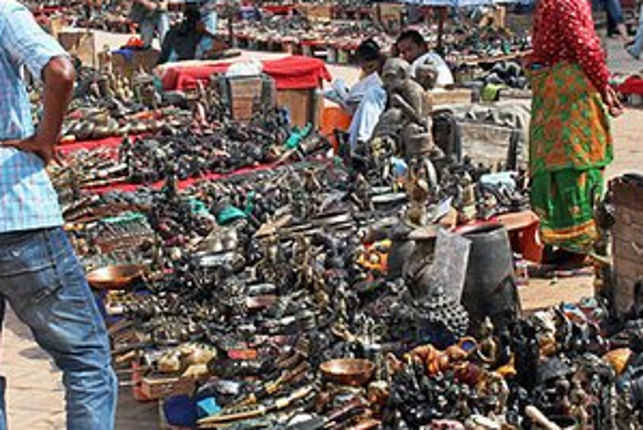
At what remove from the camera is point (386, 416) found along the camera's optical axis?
527cm

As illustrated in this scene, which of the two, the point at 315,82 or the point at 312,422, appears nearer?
the point at 312,422

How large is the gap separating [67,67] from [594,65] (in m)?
3.95

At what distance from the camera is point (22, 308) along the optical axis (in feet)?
16.5

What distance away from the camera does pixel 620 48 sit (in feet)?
74.3

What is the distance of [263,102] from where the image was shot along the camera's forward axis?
12267mm

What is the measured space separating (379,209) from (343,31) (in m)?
18.7

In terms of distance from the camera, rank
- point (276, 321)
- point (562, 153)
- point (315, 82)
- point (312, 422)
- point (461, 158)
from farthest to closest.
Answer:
1. point (315, 82)
2. point (461, 158)
3. point (562, 153)
4. point (276, 321)
5. point (312, 422)

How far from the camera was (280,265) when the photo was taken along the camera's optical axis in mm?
7251

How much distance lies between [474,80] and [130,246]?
9186 millimetres

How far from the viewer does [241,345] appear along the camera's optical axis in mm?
6400

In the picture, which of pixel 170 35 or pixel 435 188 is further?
pixel 170 35

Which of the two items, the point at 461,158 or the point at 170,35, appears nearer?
the point at 461,158

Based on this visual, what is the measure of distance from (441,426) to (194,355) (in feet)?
4.99

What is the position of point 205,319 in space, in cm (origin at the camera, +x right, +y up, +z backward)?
(-51, -46, -680)

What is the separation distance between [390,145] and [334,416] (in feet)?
13.6

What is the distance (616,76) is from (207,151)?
825 centimetres

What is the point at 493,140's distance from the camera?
10.5 metres

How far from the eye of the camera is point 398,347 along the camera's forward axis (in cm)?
586

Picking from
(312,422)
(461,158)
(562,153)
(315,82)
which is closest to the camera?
(312,422)

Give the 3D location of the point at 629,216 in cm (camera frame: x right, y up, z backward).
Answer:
(145, -1, -725)

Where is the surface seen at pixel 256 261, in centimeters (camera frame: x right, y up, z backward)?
(-31, -22, -751)

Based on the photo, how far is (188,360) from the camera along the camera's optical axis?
6.24 meters
